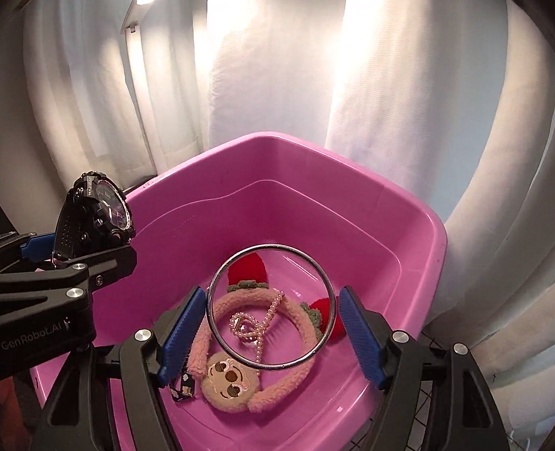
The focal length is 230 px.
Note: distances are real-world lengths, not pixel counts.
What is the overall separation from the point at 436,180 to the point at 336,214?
0.123 meters

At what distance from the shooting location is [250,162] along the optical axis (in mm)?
275

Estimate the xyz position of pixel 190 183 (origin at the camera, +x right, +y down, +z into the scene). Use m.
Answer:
(-0.093, -0.046, 0.230)

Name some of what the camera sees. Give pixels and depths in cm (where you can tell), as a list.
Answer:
- pink plush monkey headband (231,387): 19.2 cm
- thin silver bangle (271,246)
- watch (98,214): 9.7 cm
- bin (308,141)
- pearl strand (267,314)

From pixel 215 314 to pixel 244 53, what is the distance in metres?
0.335

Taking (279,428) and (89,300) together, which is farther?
(279,428)

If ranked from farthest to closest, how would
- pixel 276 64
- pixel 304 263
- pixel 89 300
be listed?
1. pixel 304 263
2. pixel 276 64
3. pixel 89 300

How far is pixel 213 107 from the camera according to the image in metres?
0.279

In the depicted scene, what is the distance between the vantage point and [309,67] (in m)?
0.252

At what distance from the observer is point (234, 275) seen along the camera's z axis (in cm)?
30.2

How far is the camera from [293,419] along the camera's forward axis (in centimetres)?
19.8

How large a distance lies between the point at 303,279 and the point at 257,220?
0.113m

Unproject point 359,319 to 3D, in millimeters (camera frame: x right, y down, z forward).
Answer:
(36, 40, 87)

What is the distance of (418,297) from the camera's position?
0.393 ft

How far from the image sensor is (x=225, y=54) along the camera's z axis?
22.1 cm

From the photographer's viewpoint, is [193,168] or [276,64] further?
[276,64]

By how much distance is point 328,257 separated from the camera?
11.97 inches

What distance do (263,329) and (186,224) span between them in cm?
15.4
